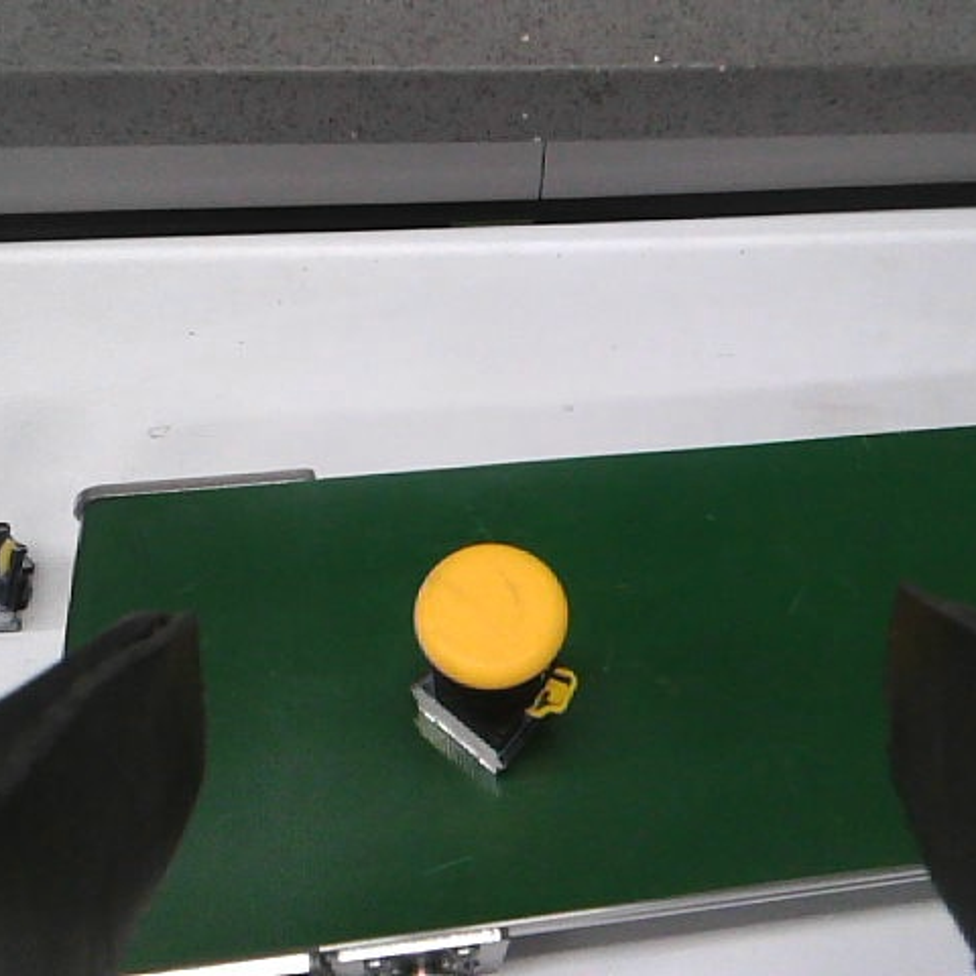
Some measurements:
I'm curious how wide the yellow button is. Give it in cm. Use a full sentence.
To fit around the yellow button, the fingers should spread 4.0 cm.
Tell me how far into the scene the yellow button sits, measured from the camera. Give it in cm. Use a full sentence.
The yellow button is at a depth of 26.3 cm.
